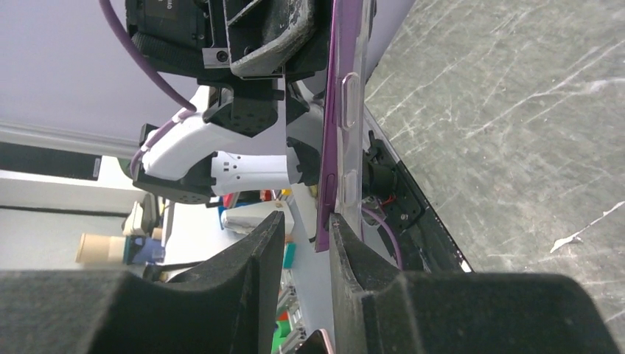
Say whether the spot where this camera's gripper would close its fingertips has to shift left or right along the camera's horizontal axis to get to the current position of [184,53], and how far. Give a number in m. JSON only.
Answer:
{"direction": "left", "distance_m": 0.093}

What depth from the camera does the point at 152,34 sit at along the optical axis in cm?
21.9

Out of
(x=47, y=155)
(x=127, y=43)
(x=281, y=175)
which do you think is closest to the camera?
(x=127, y=43)

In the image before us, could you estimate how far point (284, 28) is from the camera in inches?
4.75

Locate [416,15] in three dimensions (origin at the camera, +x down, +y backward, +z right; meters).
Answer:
(-0.319, -0.632, 0.196)

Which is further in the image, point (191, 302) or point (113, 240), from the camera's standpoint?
point (113, 240)

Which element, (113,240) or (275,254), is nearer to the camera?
(275,254)

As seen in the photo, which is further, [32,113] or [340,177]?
[32,113]

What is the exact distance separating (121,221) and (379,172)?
317.7 cm

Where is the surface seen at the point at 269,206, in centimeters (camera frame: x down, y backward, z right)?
(9.6, -98.2, -15.0)

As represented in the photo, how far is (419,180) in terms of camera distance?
56.7cm

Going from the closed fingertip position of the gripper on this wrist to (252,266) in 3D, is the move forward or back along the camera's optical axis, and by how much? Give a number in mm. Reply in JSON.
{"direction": "back", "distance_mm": 66}

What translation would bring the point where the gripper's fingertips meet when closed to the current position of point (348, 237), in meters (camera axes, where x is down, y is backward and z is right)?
(0.002, 0.045, 0.016)

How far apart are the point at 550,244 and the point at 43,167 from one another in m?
1.033

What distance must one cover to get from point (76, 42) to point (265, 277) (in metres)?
0.673

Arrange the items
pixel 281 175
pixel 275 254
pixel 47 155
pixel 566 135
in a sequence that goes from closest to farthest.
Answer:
1. pixel 275 254
2. pixel 566 135
3. pixel 281 175
4. pixel 47 155

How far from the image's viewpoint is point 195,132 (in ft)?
1.156

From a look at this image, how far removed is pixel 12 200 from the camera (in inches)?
104.43

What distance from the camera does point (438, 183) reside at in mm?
532

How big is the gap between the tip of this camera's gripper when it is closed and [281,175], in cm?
37.4

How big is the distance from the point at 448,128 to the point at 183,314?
1.790ft

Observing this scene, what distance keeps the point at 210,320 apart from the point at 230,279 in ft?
0.056

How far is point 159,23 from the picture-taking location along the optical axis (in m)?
0.218

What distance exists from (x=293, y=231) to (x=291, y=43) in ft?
2.845

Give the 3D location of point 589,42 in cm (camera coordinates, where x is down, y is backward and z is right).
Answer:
(-15.6, -37.1, 31.9)

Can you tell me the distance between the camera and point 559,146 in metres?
0.383

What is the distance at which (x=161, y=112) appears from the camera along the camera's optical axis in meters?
0.693
